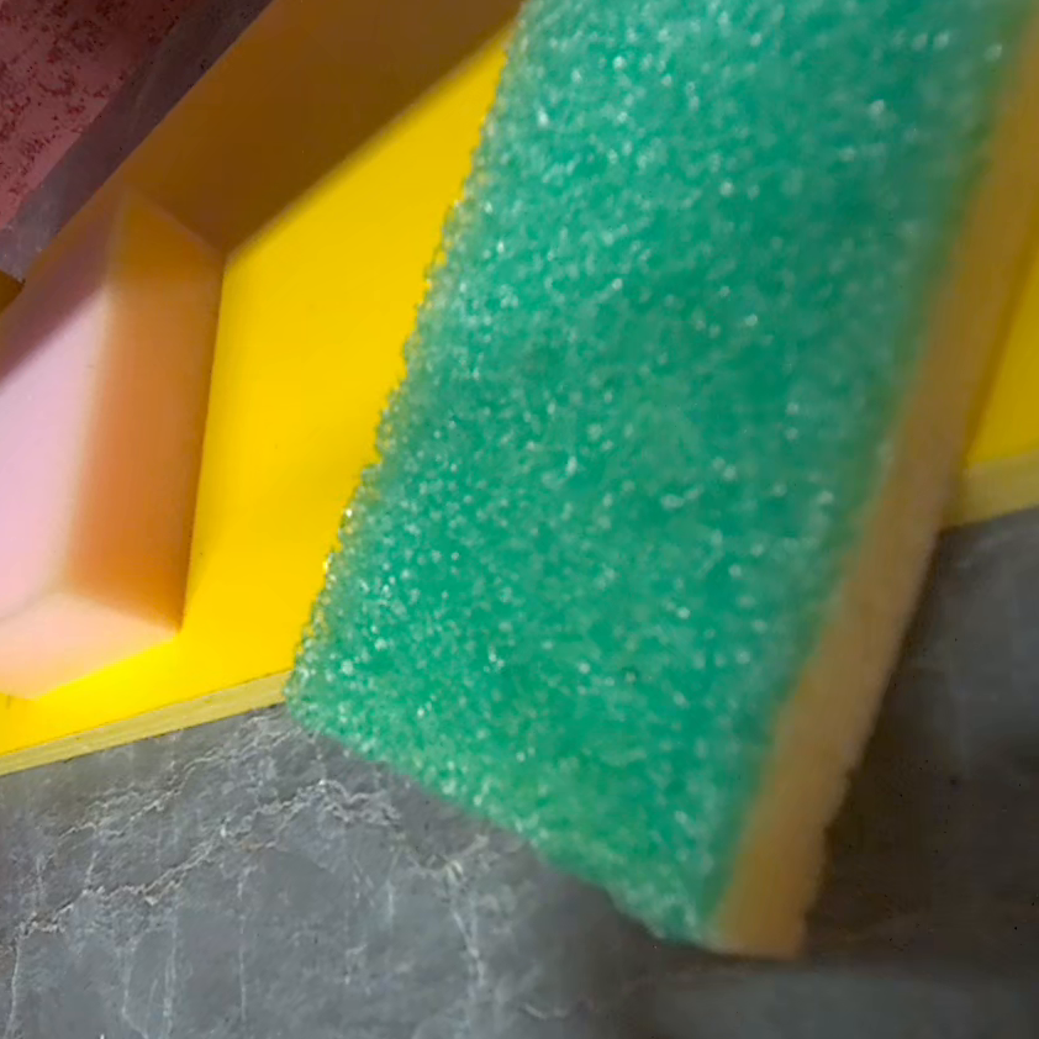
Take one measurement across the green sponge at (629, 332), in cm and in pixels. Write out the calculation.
Physical span ≈ 7.0 cm
Opposite edges: (435, 267), (961, 444)
Span in the image = √((961 − 435)² + (444 − 267)²) = 555 px
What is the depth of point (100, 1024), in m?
0.185
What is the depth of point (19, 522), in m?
0.182
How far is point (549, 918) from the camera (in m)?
0.118
